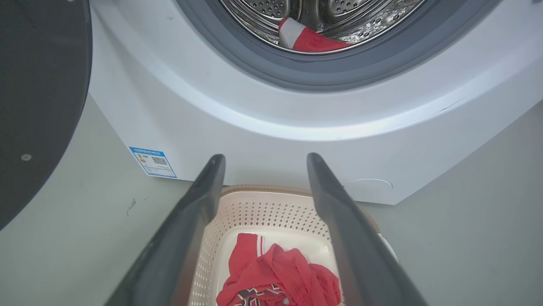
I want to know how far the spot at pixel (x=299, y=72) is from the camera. 0.269 metres
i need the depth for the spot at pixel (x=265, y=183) 0.464 metres
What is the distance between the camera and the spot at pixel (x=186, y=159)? 0.420 metres
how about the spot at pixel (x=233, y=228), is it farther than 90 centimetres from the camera no
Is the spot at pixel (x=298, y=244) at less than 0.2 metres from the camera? no
